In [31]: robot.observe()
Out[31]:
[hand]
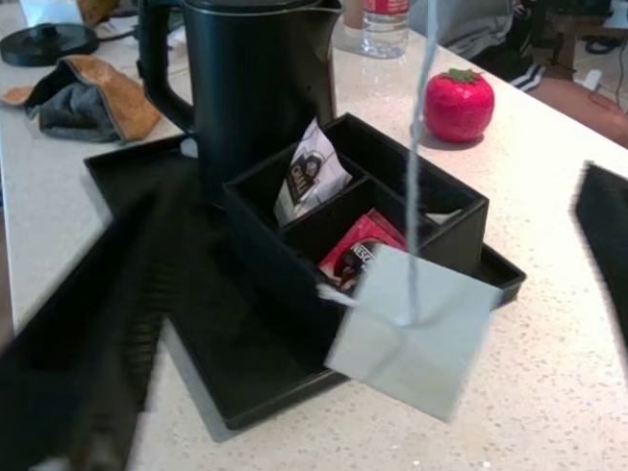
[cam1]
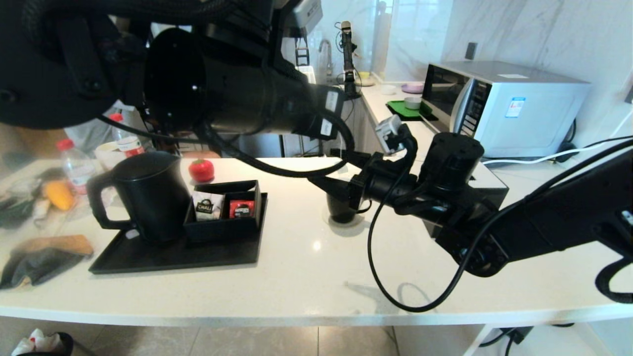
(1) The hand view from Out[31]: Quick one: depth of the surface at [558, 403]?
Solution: About 0.385 meters from the camera.
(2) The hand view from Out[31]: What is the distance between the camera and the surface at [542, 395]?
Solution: The camera is 0.391 meters from the surface at [542, 395].
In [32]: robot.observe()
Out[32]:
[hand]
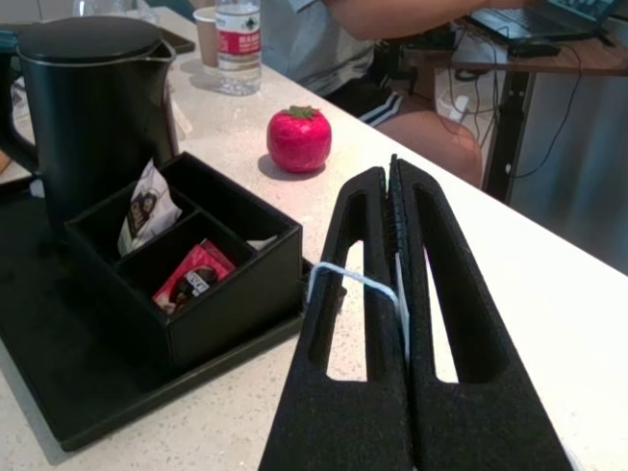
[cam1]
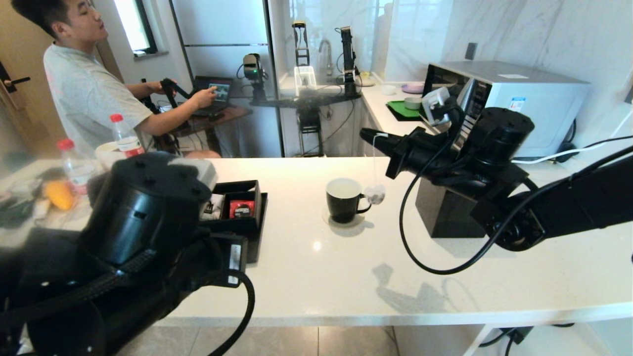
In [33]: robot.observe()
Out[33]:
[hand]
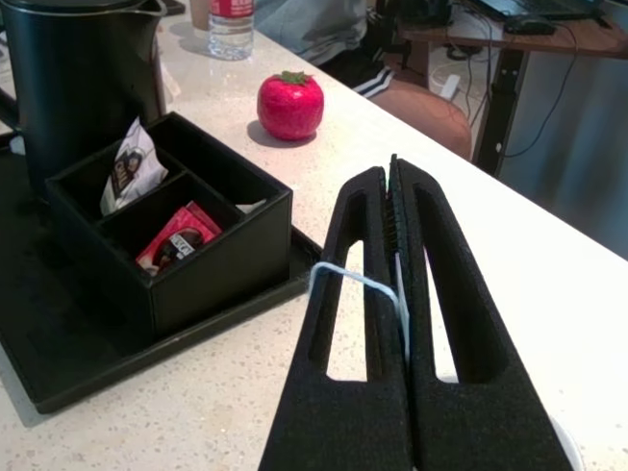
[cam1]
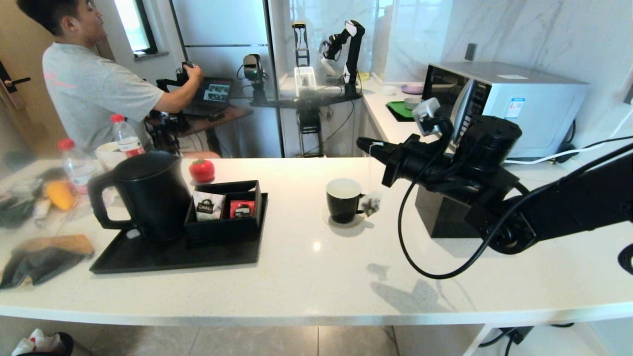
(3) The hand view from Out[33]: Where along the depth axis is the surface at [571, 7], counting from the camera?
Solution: I'd estimate 1.357 meters.
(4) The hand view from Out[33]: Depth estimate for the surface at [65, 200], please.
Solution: Maybe 0.476 meters.
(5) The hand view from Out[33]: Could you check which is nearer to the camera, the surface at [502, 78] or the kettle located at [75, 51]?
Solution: The kettle located at [75, 51] is closest.
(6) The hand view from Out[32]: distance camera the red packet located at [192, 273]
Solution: The red packet located at [192, 273] sits about 0.485 meters away.
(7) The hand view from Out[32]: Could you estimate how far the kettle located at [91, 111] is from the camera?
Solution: Estimated at 0.516 meters.
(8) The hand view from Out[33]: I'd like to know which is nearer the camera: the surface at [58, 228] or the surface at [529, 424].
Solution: The closer one is the surface at [529, 424].
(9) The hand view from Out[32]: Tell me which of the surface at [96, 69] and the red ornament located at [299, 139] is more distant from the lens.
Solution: My answer is the red ornament located at [299, 139].
